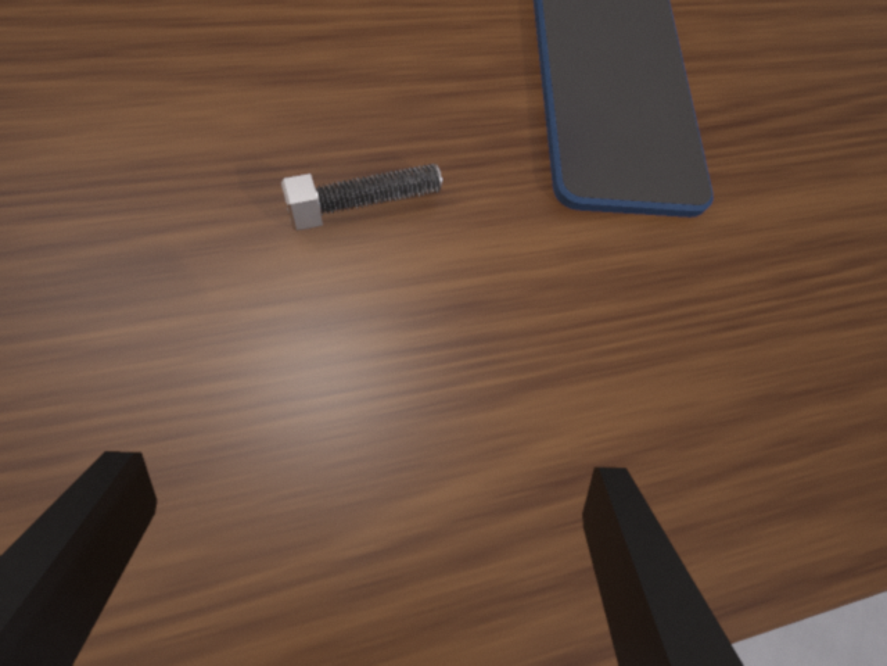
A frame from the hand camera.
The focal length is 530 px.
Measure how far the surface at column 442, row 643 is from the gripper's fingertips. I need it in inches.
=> about 3.8 in
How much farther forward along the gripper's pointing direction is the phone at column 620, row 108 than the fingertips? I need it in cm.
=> about 19.0 cm
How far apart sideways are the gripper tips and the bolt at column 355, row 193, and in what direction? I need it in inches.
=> left 0.8 in
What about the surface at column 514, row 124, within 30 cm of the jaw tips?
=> yes
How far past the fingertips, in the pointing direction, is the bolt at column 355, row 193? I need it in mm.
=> about 132 mm
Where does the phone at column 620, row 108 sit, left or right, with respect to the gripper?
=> right
